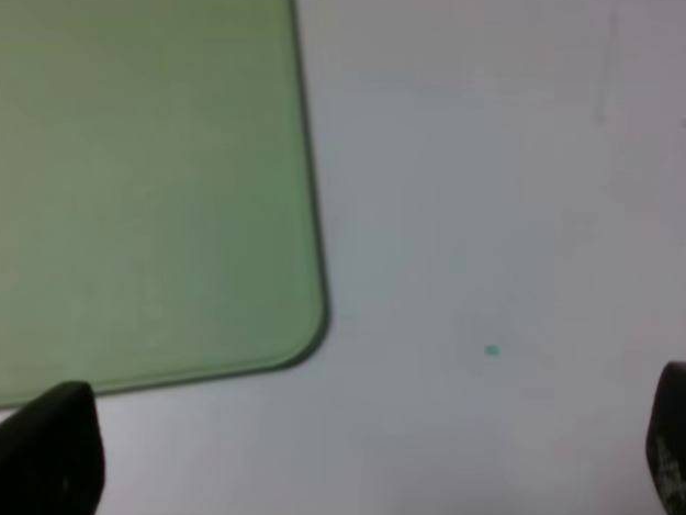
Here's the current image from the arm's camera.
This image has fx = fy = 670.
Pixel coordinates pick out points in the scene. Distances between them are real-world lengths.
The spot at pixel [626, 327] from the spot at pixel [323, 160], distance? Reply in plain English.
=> Approximately 8.1 inches.
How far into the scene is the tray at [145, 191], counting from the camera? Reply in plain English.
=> About 15.9 inches.
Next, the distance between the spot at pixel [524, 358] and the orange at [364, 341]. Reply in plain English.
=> I don't see an orange.
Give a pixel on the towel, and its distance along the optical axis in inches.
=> The camera can't see the towel from here.
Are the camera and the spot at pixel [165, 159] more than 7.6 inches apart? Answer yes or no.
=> yes
